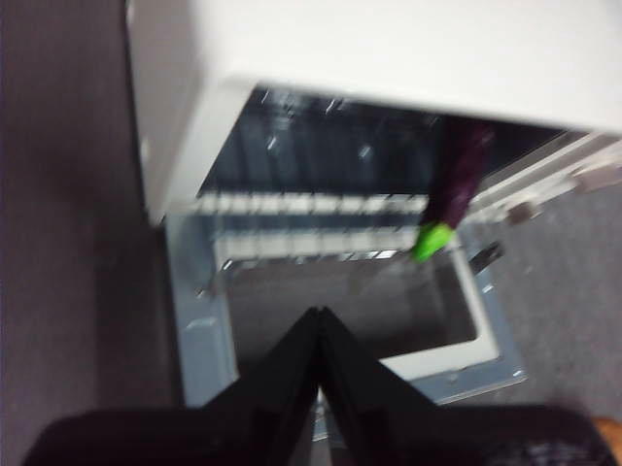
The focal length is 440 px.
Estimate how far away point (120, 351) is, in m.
0.297
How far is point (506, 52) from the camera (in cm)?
25.9
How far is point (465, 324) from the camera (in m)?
0.403
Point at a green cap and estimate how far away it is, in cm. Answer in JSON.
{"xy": [434, 235], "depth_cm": 32.4}
